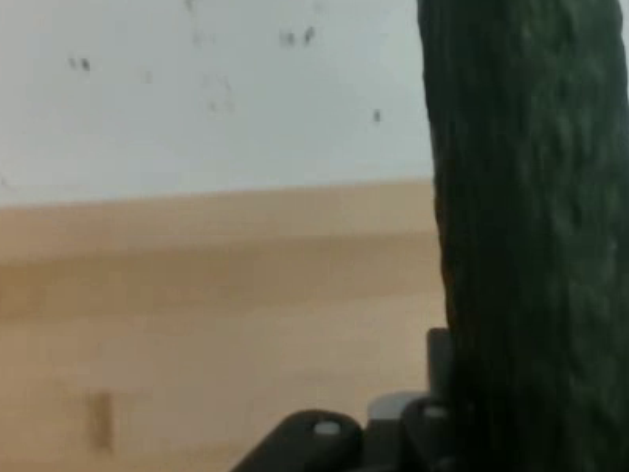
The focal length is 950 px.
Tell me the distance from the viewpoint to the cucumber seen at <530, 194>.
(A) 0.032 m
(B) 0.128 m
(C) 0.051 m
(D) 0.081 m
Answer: (B) 0.128 m
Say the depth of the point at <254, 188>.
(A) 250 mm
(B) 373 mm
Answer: (B) 373 mm
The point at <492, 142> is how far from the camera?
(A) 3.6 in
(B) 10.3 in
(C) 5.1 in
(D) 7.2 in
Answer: (C) 5.1 in
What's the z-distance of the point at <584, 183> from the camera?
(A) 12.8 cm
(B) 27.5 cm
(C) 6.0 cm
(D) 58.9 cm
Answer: (A) 12.8 cm
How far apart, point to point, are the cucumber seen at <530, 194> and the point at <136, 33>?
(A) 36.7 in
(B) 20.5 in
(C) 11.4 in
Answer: (C) 11.4 in
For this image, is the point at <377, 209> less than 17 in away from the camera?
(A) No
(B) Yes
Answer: (B) Yes
